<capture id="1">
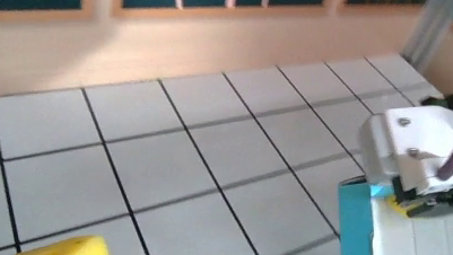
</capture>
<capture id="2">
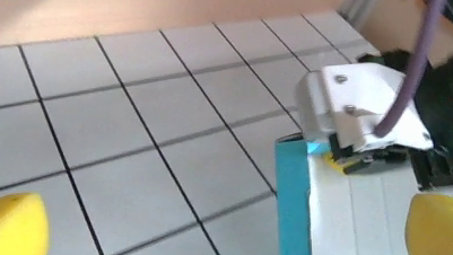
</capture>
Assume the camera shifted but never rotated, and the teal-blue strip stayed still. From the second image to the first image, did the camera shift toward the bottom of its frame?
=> No
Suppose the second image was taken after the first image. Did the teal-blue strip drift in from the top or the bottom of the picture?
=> The bottom
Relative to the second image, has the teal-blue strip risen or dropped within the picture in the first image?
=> Dropped
